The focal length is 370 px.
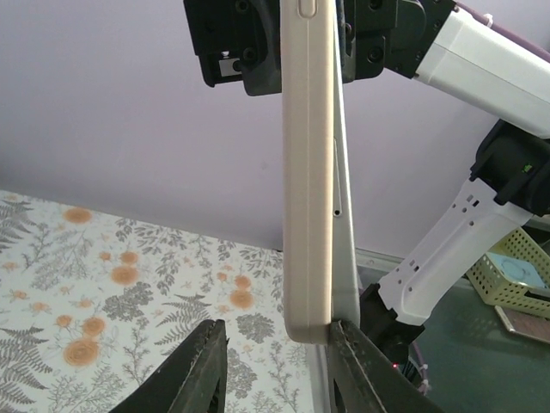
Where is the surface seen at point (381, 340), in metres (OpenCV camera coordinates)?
(0.140, 0.175, 0.487)

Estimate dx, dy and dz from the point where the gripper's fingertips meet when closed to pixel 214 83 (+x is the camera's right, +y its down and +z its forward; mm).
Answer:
(-34, -102, 108)

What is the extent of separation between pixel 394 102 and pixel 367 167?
134mm

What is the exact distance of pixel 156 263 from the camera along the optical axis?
2.104ft

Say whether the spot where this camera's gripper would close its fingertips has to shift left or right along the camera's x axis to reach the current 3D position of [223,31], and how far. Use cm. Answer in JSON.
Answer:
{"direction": "left", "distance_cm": 2.6}

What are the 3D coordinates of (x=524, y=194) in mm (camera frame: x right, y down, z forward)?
(253, -12, 377)

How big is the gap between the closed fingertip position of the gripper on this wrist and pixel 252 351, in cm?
49.6

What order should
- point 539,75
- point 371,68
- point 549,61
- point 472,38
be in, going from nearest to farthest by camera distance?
point 371,68, point 472,38, point 539,75, point 549,61

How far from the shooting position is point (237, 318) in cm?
59.8

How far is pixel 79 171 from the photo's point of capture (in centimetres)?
72.6

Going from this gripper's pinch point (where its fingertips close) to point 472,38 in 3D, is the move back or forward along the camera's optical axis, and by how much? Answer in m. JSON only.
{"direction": "forward", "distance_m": 0.188}

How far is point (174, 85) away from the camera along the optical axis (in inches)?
25.51

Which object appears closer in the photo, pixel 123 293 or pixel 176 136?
pixel 123 293

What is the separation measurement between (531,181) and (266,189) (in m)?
0.48

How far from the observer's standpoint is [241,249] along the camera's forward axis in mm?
740

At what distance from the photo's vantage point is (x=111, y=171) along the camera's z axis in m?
0.73

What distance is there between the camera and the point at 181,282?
624mm

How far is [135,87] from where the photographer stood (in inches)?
25.45

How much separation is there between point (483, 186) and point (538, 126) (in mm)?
91

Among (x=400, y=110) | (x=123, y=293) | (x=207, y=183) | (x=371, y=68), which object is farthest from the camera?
(x=207, y=183)

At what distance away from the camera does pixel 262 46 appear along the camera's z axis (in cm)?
17.5

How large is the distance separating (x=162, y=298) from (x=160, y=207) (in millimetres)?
246

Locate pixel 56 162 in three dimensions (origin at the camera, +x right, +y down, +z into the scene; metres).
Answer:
(-0.426, -0.086, 0.714)

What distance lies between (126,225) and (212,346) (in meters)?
0.67

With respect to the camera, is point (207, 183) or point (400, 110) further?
point (207, 183)

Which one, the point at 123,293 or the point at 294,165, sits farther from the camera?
the point at 123,293

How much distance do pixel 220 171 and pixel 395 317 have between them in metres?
0.43
